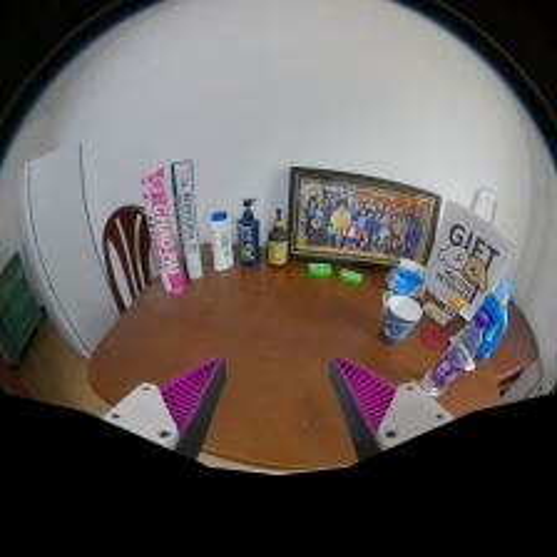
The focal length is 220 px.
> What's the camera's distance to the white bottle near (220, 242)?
About 69.4 cm.
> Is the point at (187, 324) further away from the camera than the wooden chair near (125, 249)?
No.
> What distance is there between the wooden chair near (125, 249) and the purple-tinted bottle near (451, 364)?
About 119.5 cm.
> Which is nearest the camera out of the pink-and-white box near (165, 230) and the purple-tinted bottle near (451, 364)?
The purple-tinted bottle.
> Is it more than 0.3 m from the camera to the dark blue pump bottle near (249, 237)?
Yes.
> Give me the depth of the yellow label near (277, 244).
About 72.7 cm.
